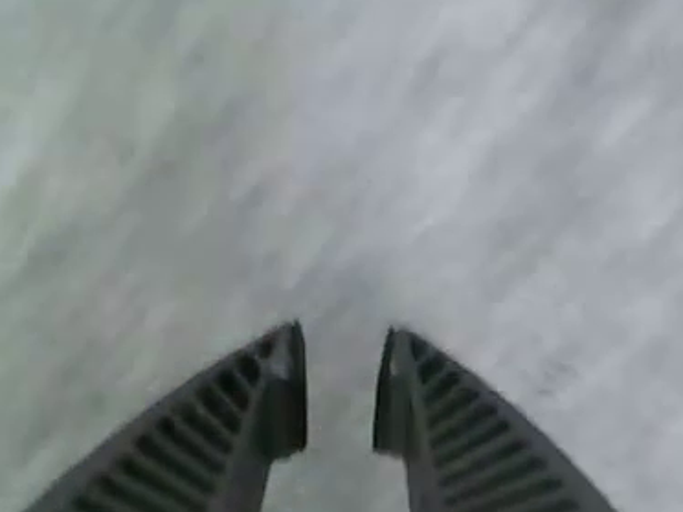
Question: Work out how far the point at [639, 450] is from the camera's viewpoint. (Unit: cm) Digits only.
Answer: 15.2

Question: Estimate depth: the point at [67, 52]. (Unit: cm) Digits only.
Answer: 16.1

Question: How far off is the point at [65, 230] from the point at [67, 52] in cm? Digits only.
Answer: 3.6

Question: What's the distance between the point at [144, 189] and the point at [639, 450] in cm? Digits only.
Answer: 10.3

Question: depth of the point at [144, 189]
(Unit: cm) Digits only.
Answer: 15.5

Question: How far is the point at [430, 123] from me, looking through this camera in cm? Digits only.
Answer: 16.5

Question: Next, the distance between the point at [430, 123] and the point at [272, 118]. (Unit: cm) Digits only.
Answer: 3.2

